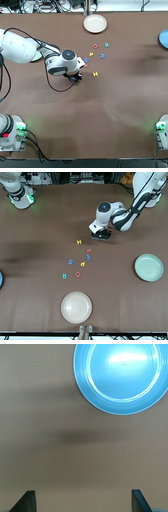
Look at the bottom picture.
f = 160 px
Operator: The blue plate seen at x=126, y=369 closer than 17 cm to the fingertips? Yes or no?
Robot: no
